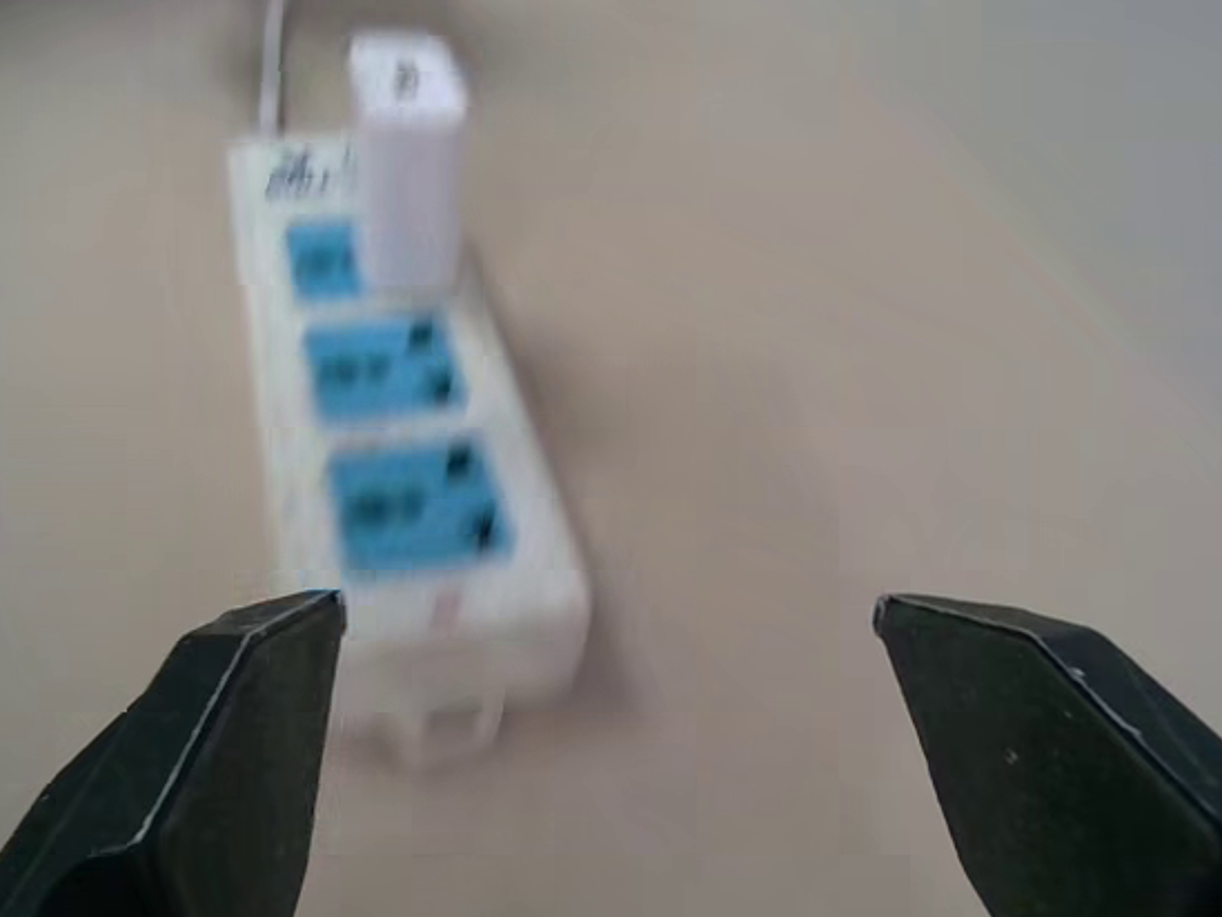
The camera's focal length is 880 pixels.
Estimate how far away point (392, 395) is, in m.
0.202
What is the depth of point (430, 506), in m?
0.185
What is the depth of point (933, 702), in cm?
9.2
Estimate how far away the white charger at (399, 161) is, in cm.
20.3
